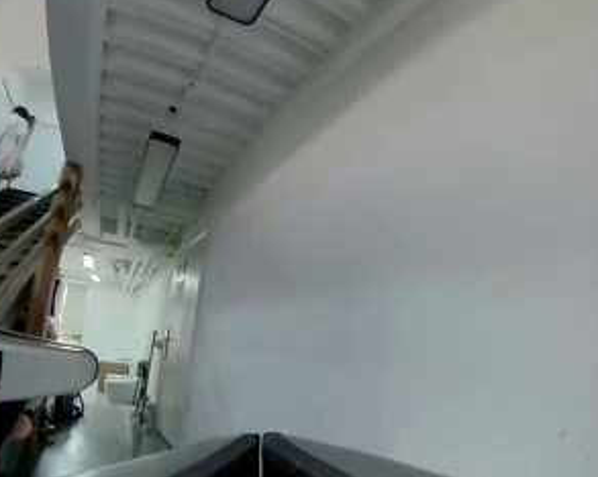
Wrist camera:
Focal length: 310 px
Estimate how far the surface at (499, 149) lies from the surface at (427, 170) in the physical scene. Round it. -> Around 20 centimetres.
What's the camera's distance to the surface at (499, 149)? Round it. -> Around 65 centimetres.
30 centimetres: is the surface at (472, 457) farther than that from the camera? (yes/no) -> Yes.
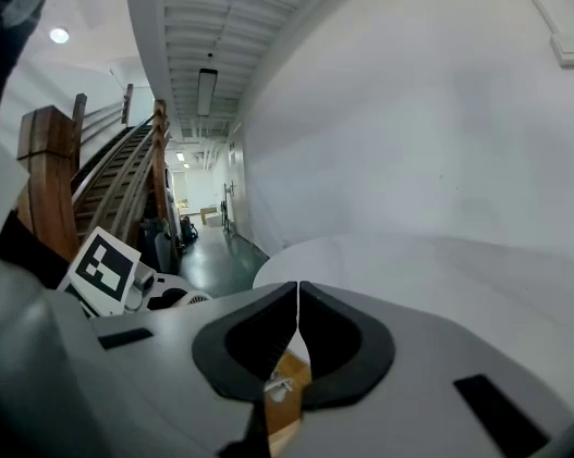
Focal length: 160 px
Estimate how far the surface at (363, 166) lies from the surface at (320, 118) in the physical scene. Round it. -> Around 42 centimetres.
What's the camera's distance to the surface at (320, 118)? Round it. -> Around 80 centimetres.
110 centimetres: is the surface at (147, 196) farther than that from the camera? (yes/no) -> Yes.
